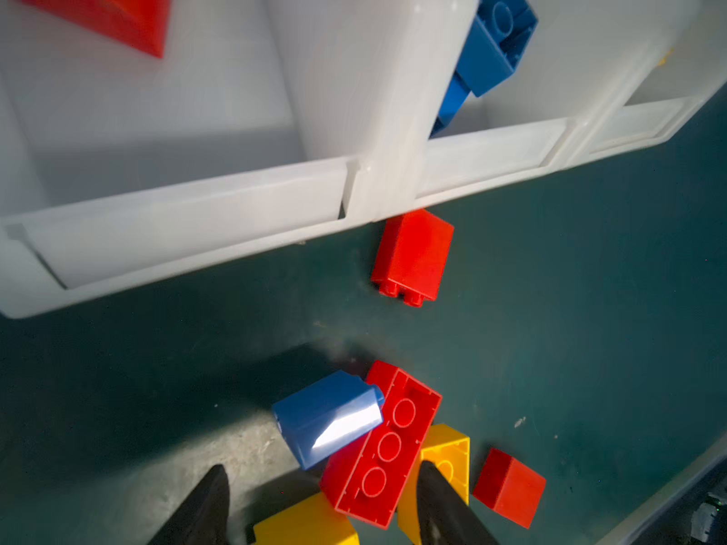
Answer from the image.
Question: If pixel rows were numbered from the bottom of the photo upward, which of the yellow lego seen at (446, 443) or the small red lego seen at (416, 239) would sit on a higher-numbered row?
Answer: The small red lego.

Question: Someone meant to say 'the left one' of the small blue plastic brick seen at (331, 413) and the yellow lego seen at (446, 443), as the camera sees them, but said 'the right one' by mistake. Which did they intend, the small blue plastic brick seen at (331, 413) or the yellow lego seen at (446, 443)?
Answer: The small blue plastic brick.

Question: Seen by the camera, which item is not farther left, the yellow lego seen at (446, 443) or the small blue plastic brick seen at (331, 413)?
Answer: The yellow lego.

Question: If pixel rows were numbered from the bottom of the photo upward, which of the yellow lego seen at (446, 443) or the small red lego seen at (416, 239) would sit on a lower-numbered row?
Answer: The yellow lego.

